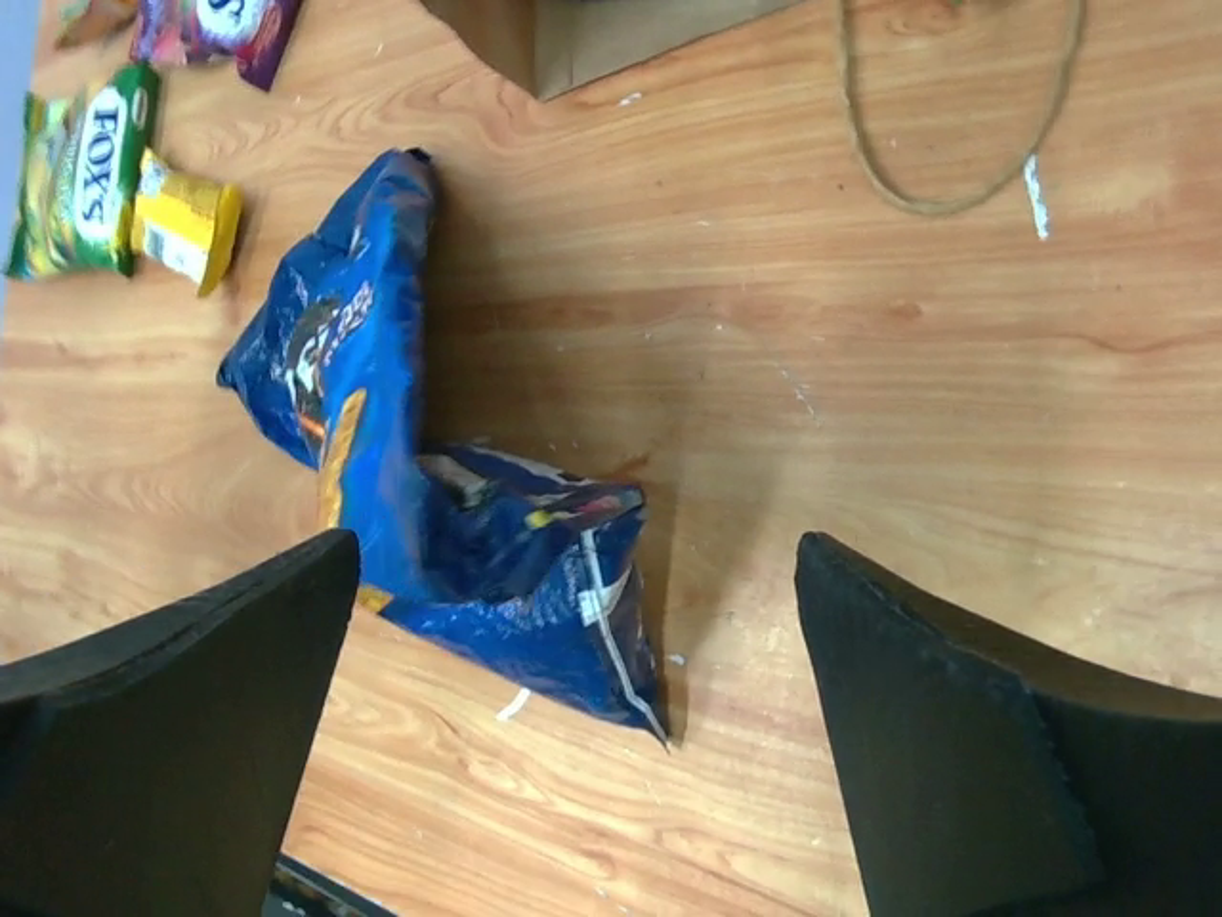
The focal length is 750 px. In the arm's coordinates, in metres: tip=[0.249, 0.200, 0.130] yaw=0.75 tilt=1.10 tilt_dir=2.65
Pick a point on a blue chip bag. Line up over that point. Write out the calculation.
Blue chip bag: pixel (493, 553)
Where the gripper would land: (774, 553)
Gap right in the image ≈ -0.043 m
Gap up in the image ≈ -0.001 m
Image right, in the arm's axes = (cos(yaw), sin(yaw)) = (cos(0.75), sin(0.75)) = (0.732, 0.682)
Image up, in the arm's axes = (-sin(yaw), cos(yaw)) = (-0.682, 0.732)
Move = gap right × image right + gap up × image up = -0.043 × (0.732, 0.682) + (-0.001) × (-0.682, 0.732) = (-0.031, -0.030) m
Goal = tip + move = (0.249, 0.200) + (-0.031, -0.030) = (0.218, 0.170) m
Length of the move = √((-0.031)² + (-0.030)²) = 0.043 m
Lined up to begin with (within 0.02 m)? 0.043 ≥ 0.02, so no
